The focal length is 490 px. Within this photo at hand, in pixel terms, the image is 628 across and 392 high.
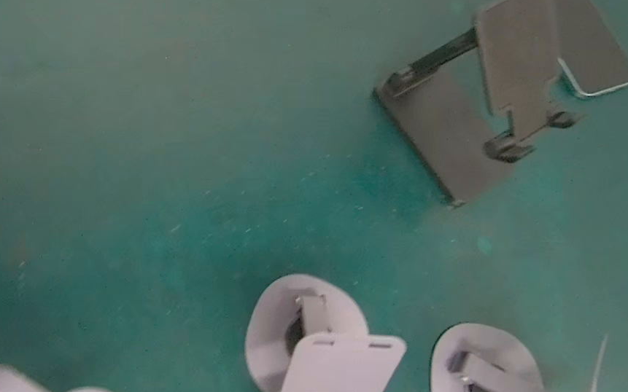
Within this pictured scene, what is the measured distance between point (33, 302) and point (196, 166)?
0.14m

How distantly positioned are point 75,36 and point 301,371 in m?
0.30

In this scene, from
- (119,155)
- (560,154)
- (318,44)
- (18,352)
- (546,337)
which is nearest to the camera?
(18,352)

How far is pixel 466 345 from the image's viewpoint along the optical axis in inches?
14.73

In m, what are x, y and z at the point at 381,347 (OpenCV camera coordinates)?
(0.032, 0.073, 0.266)

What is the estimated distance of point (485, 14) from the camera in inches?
12.55

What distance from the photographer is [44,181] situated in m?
0.32

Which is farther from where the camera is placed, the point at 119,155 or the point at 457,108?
the point at 457,108

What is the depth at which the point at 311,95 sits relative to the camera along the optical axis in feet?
1.35

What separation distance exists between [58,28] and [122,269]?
0.647 ft

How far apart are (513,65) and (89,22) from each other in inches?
12.48

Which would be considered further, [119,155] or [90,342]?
[119,155]

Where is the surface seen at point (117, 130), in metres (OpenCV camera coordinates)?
(-0.151, -0.047, 0.353)

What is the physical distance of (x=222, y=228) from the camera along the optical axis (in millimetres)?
352

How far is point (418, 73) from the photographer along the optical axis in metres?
0.41

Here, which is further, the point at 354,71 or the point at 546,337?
the point at 354,71

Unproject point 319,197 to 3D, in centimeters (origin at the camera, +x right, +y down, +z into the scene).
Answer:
(0.1, 0.0, 38.3)

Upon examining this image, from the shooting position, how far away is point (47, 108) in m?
0.34

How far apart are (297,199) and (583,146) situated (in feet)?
0.86

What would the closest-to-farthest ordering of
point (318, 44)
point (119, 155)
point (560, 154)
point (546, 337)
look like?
point (119, 155) → point (546, 337) → point (318, 44) → point (560, 154)

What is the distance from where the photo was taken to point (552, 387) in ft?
1.26

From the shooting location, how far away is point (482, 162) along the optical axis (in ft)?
1.40

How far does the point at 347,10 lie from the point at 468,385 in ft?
0.99
